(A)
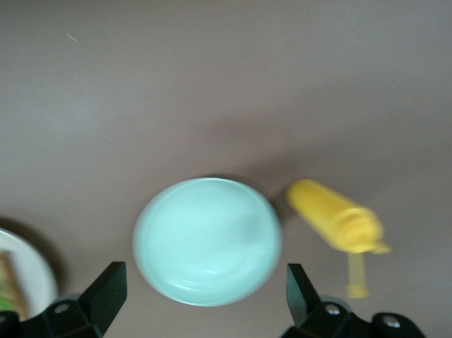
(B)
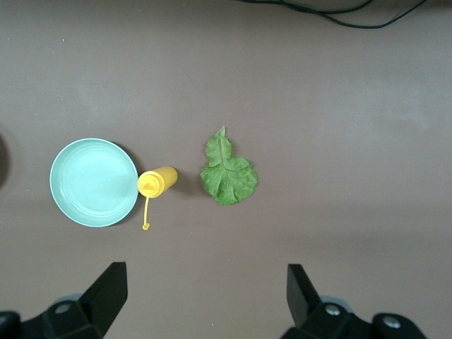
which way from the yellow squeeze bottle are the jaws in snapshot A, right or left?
left

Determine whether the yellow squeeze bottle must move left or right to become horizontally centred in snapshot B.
right

